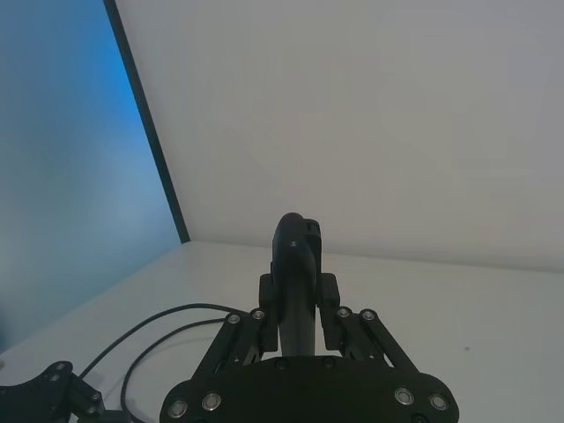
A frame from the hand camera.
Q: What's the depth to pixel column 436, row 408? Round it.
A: approx. 10 centimeters
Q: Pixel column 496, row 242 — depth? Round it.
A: approx. 54 centimeters
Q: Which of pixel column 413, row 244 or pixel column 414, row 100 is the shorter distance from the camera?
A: pixel column 414, row 100
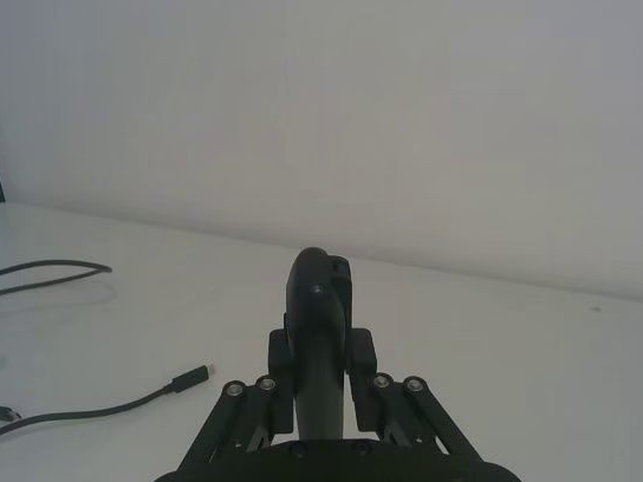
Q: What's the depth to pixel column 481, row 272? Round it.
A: approx. 62 centimeters
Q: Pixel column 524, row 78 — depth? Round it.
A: approx. 51 centimeters
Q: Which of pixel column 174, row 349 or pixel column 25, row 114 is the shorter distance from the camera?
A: pixel column 174, row 349
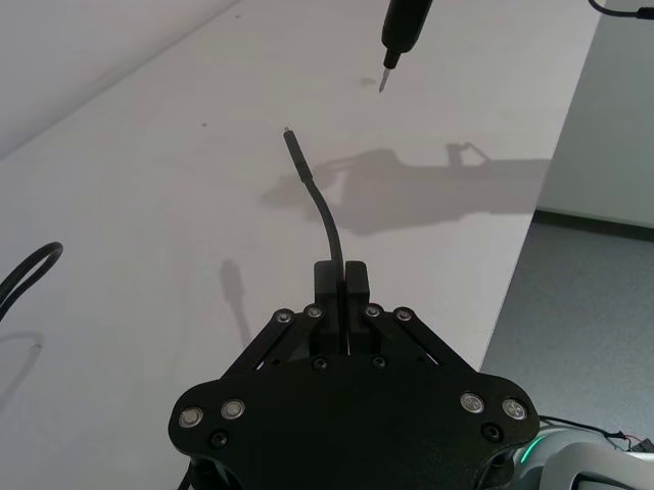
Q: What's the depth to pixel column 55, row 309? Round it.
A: approx. 33 centimeters
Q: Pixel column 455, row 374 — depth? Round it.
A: approx. 11 centimeters
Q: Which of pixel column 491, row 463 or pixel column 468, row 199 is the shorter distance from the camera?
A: pixel column 491, row 463
